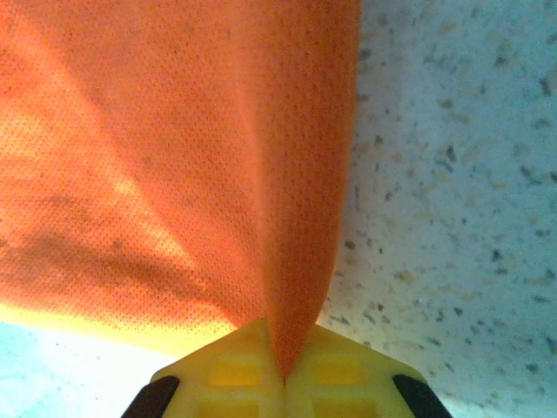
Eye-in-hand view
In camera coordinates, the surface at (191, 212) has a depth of 0.094 m.
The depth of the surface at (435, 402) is 0.055 m.
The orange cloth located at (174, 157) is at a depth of 0.089 m.
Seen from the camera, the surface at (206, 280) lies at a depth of 0.102 m.
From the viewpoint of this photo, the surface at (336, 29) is 0.063 m away.
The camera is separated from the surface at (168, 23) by 0.077 m.
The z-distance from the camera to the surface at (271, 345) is 0.076 m.
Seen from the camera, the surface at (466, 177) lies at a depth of 0.063 m.
